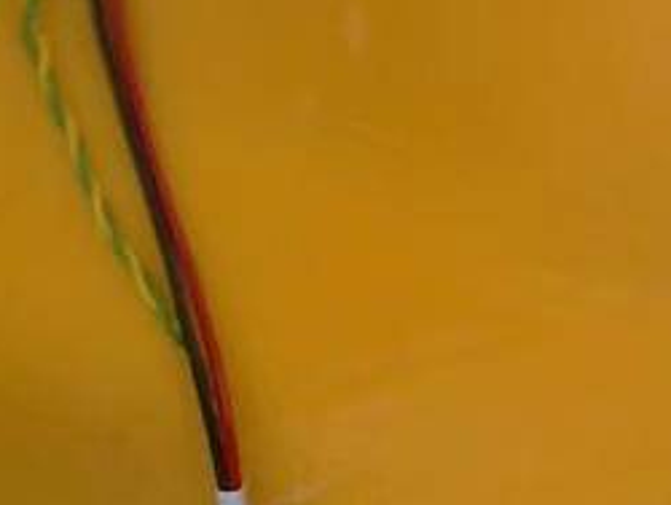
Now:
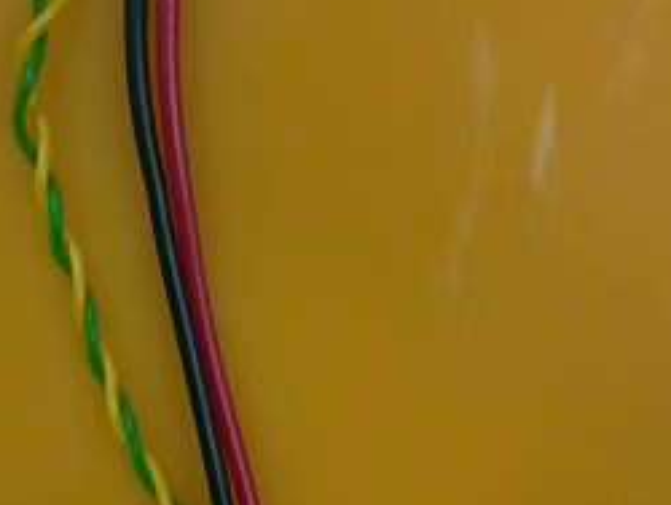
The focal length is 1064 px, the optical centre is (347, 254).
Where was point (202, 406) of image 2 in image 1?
[154, 209]
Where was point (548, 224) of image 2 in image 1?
[359, 82]
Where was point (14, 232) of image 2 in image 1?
[30, 108]
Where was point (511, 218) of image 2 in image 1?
[335, 80]
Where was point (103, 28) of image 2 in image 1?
out of view
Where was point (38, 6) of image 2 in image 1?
out of view
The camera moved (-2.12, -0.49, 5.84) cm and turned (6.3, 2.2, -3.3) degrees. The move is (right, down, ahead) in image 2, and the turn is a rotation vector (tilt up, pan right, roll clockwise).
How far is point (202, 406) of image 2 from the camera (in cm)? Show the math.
In image 1: (154, 209)
Lens distortion: small
Corrected for the turn = (154, 209) rotated by (-6.3, -2.2, 3.3) degrees = (111, 314)
Disparity in y = 314 - 406 = -92 px
Pixels from centre = 314 - 254 = 60 px
Depth = (focal length * move down - pixels from centre * move ahead) / disparity = (1064 * (-0.49) - 60 * 5.84) / (-92) = (-521.36 - 350.4) / (-92) = -871.76 / (-92) = 9.5 cm
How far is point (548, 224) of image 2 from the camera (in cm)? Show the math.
In image 1: (359, 82)
Lens distortion: small
Corrected for the turn = (359, 82) rotated by (-6.3, -2.2, 3.3) degrees = (325, 200)
Disparity in x = 325 - 548 = -223 px
Pixels from centre = 325 - 347 = -22 px
Depth = (focal length * move right - pixels from centre * move ahead) / disparity = (1064 * (-2.12) - (-22) * 5.84) / (-223) = (-2255.68 - (-128.48)) / (-223) = -2127.2 / (-223) = 9.5 cm
